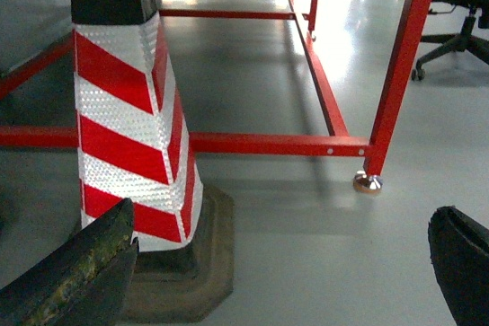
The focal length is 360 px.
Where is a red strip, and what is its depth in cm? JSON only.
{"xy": [101, 68], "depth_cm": 52.7}
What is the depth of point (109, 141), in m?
0.573
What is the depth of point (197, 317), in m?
0.650
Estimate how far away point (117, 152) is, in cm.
58.1
